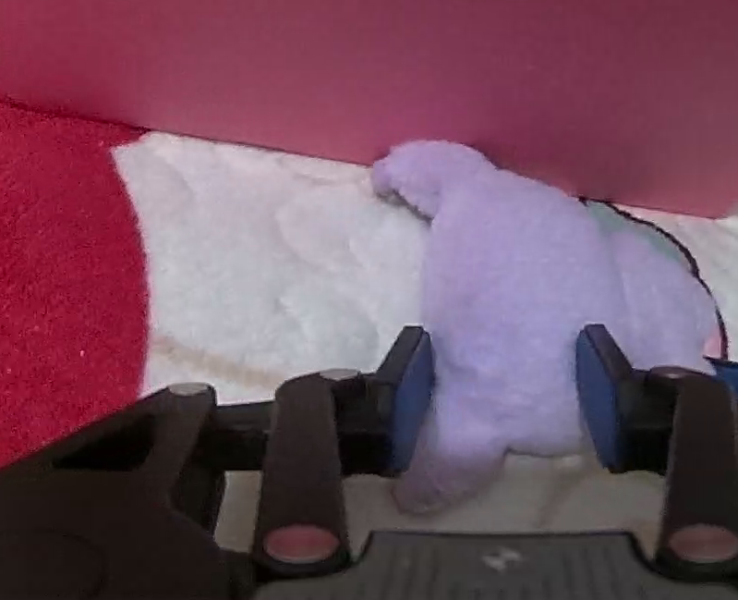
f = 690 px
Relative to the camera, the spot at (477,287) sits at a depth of 0.16 metres.
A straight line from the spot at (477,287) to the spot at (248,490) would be 0.07 metres long.
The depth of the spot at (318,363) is 0.16 metres.
